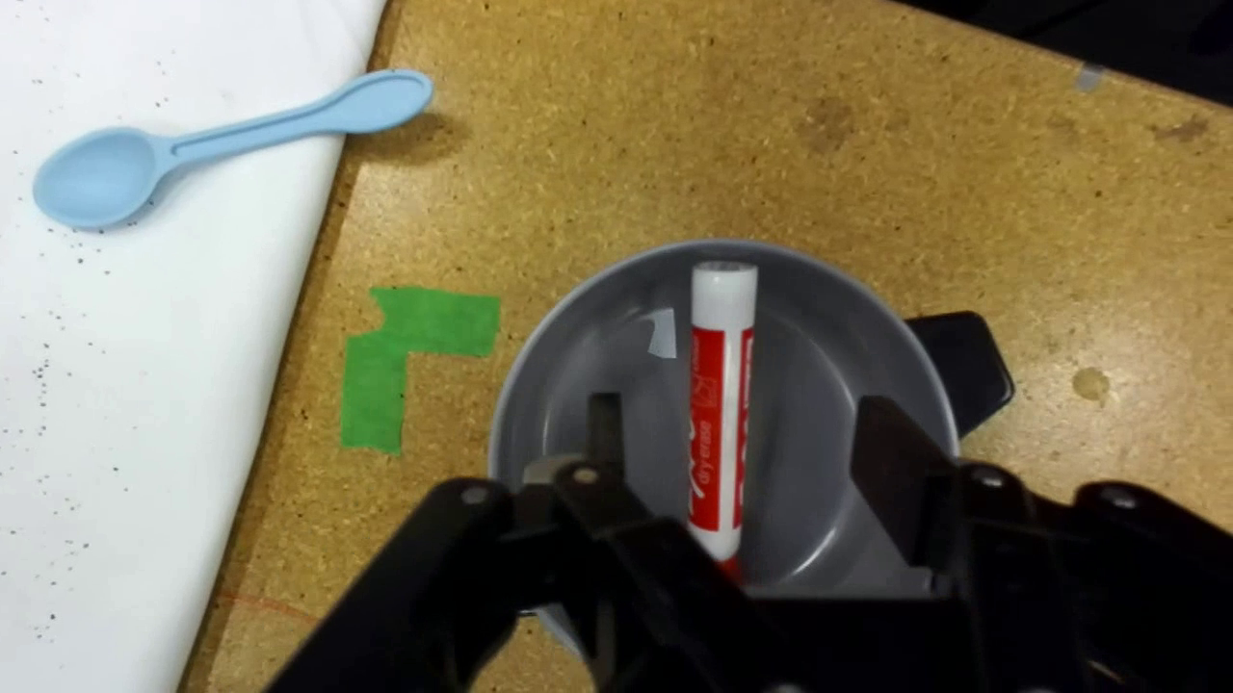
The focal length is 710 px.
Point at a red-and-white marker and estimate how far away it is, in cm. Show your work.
Position in the image: (721, 415)
Opposite edges: (690, 413), (747, 416)
Span in pixels = sqrt((747 - 690)^2 + (416 - 413)^2) = 57 px
Real span: about 1.6 cm
Distance = focal length * real span / span in pixels = 710 * 1.6 / 57 = 19.9 cm
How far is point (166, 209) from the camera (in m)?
0.247
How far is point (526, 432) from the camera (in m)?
0.223
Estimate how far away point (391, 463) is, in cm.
24.5
